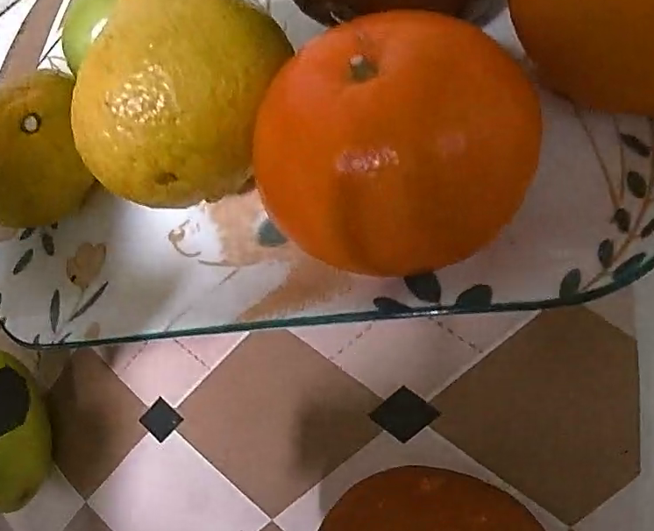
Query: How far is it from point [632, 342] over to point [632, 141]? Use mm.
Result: about 52 mm
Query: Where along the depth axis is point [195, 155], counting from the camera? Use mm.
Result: about 127 mm
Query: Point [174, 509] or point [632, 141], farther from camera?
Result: point [174, 509]
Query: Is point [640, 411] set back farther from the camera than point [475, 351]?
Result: no
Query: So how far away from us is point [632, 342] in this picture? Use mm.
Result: about 118 mm
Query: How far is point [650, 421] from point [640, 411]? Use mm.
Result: about 4 mm
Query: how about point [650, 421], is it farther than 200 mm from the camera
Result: no
